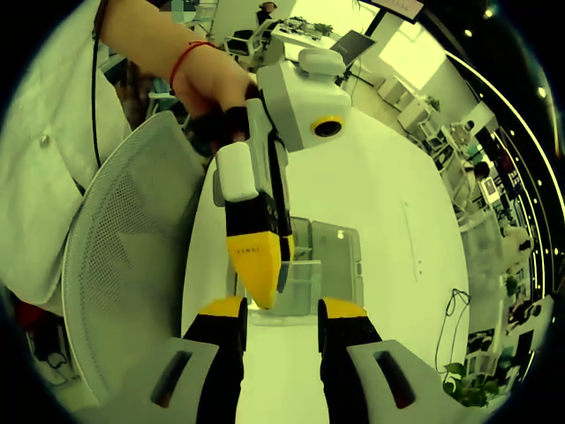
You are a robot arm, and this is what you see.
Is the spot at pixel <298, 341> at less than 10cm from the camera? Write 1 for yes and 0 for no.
0
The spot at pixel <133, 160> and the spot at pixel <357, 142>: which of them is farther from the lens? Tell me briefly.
The spot at pixel <357, 142>, I'd say.
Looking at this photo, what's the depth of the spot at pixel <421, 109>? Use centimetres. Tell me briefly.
About 235.3cm from the camera.
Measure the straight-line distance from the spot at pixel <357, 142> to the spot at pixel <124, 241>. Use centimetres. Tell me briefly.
Somewhere around 67.2cm.
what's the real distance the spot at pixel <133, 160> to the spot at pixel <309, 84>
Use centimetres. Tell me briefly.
Roughly 22.5cm in a straight line.
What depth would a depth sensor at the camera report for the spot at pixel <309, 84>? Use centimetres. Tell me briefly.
Somewhere near 10.4cm.
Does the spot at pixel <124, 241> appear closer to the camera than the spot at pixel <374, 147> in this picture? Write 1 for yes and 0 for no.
1
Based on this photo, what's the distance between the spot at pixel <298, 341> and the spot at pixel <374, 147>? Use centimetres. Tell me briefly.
Somewhere around 65.8cm.
